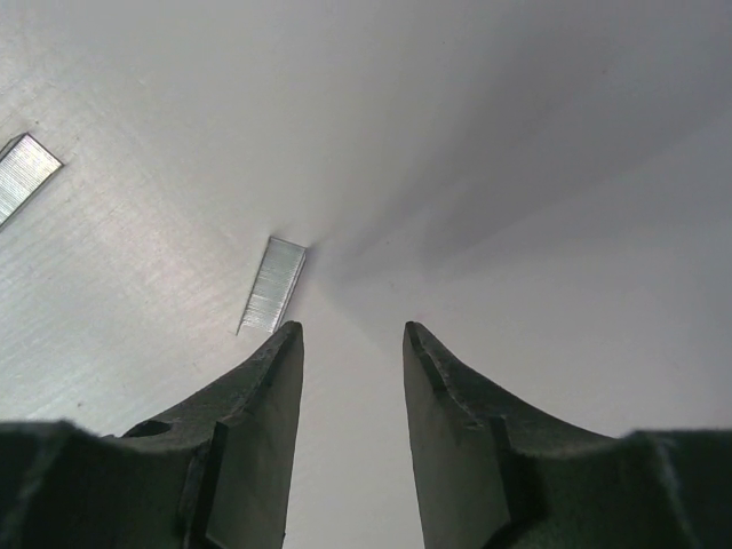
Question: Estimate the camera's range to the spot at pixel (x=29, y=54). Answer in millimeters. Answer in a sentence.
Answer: Measured from the camera, the spot at pixel (x=29, y=54) is 124 mm away.

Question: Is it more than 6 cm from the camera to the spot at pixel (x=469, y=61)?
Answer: Yes.

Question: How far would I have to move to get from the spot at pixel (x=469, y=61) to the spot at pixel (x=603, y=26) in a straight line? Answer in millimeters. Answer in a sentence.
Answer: Between the spot at pixel (x=469, y=61) and the spot at pixel (x=603, y=26), the distance is 37 mm.

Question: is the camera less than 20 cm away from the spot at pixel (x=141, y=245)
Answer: Yes.

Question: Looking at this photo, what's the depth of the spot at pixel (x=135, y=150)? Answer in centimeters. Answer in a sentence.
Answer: Looking through the camera, the spot at pixel (x=135, y=150) is about 13.8 cm away.

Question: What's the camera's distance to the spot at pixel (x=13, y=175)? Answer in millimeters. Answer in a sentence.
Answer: Seen from the camera, the spot at pixel (x=13, y=175) lies at a depth of 138 mm.

